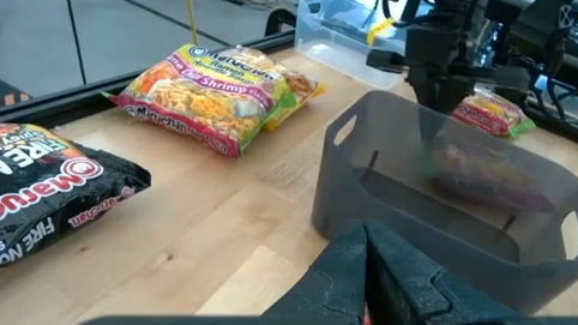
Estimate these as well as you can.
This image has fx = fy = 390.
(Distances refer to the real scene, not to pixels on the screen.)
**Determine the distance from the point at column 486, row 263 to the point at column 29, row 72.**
235.7 centimetres

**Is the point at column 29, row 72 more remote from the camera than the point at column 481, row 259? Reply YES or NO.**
YES

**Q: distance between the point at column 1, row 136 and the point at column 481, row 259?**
31.5 centimetres

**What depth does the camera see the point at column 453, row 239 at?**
23.1 centimetres

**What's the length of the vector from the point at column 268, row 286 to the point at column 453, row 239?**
12.3 centimetres

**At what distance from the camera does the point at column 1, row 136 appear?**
27.0 centimetres

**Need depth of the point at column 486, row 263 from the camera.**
22.4 centimetres

